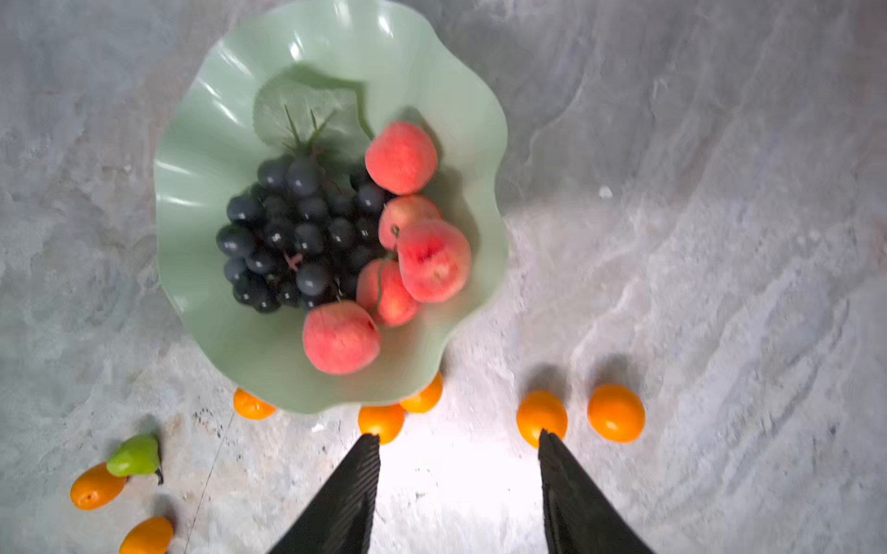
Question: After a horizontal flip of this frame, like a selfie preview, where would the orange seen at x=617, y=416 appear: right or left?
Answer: left

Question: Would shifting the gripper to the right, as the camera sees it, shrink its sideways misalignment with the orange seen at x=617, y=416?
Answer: yes

